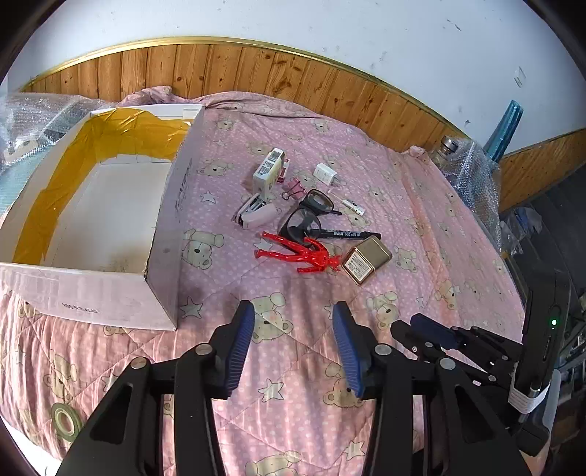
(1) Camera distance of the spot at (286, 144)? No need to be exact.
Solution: 51 cm
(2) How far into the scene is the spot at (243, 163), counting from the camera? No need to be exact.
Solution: 42 cm
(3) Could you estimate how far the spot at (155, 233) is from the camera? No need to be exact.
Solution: 14 cm
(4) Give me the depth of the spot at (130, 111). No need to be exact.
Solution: 25 cm
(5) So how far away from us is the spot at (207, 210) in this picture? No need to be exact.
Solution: 32 cm
